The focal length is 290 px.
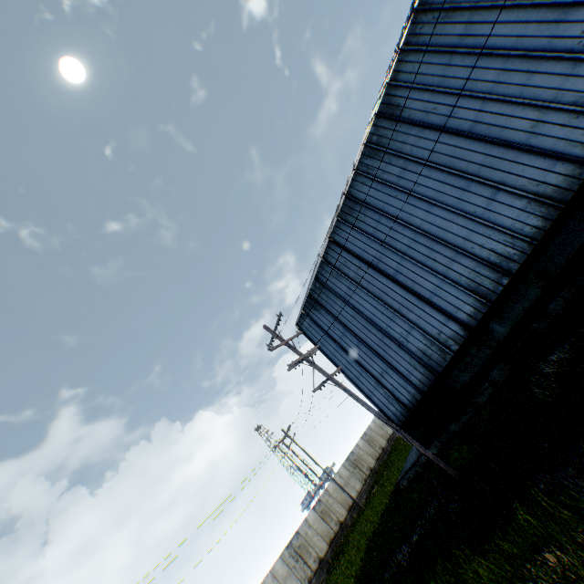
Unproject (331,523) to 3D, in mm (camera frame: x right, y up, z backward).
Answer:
(3694, -21525, -27172)

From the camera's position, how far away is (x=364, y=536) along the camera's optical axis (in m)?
17.2

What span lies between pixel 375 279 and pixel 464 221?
5.28 meters

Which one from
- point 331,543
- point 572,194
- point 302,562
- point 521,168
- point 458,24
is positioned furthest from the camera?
point 331,543

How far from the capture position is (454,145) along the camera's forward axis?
42.5 feet

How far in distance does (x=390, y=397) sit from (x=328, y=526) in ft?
61.2

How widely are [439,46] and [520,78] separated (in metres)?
4.00

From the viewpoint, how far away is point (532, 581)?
467cm

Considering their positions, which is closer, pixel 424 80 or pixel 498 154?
pixel 498 154

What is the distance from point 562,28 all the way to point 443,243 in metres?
8.01

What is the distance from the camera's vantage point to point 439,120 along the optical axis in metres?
13.3

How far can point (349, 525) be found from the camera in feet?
86.5

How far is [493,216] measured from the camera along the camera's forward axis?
12.2m

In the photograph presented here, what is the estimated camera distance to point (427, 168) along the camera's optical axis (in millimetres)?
13922

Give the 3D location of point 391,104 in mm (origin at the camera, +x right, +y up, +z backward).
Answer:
(5098, 9568, -14898)

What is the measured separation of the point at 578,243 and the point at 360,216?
9.40m

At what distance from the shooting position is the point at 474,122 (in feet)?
40.3

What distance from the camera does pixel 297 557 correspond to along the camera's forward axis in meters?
24.3

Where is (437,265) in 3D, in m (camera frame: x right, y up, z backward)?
(7.00, 1.25, -14.05)

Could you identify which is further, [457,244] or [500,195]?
[457,244]

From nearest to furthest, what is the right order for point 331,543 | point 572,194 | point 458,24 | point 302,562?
point 572,194, point 458,24, point 302,562, point 331,543

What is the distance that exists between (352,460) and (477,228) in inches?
1188

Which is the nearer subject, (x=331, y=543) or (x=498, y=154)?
(x=498, y=154)
